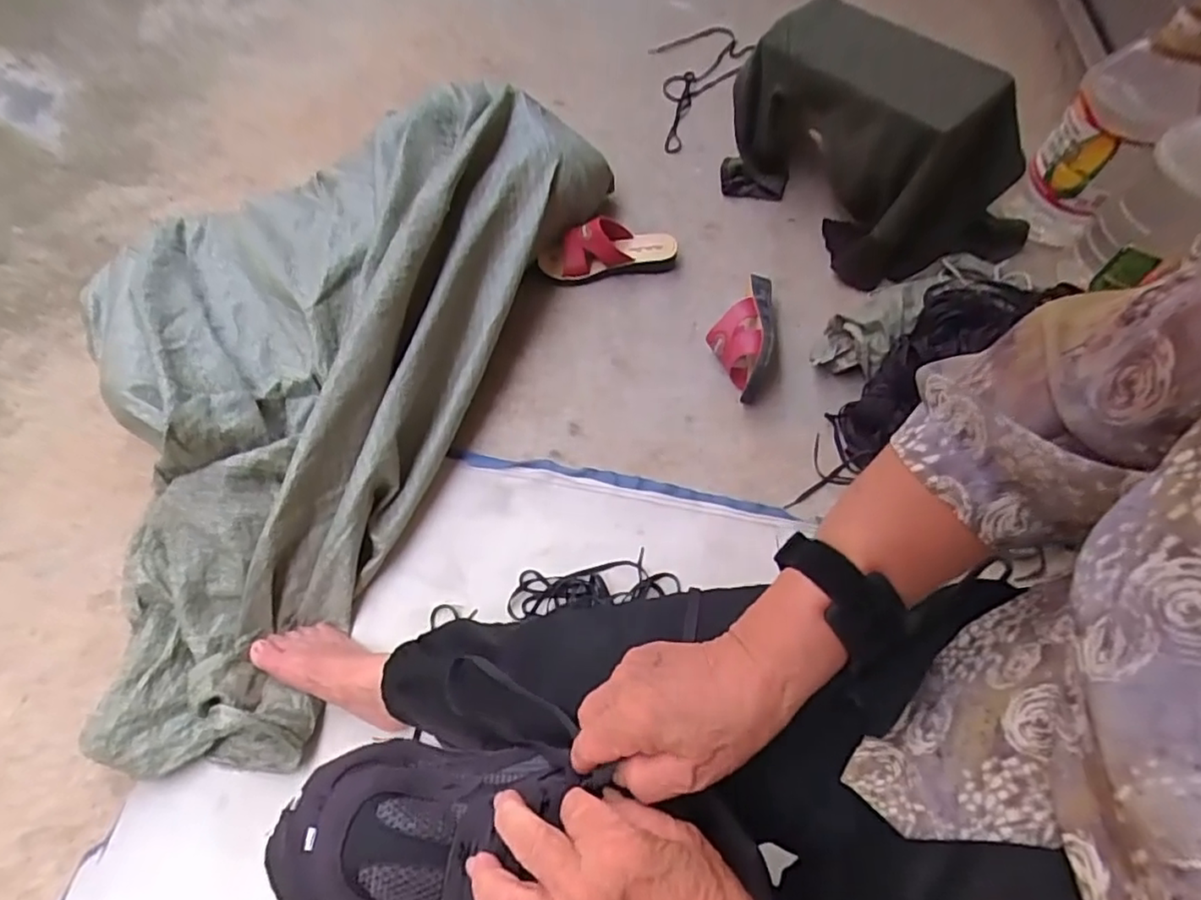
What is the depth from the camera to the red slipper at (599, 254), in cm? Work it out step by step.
Edges: (537, 258), (675, 238)
Actual size across the view ≈ 23.5 cm
Size in pixels = √((675 - 537)² + (258 - 238)²) = 139 px
Focal length ≈ 630 px
Depth = focal length · actual size / size in pixels = 630 · 23.5 / 139 = 106.5 cm
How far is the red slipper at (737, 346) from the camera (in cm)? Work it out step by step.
Edges: (752, 273), (752, 402)
Actual size across the view ≈ 19.6 cm
Size in pixels = 402 - 273 = 129 px
Depth = focal length · actual size / size in pixels = 630 · 19.6 / 129 = 95.7 cm
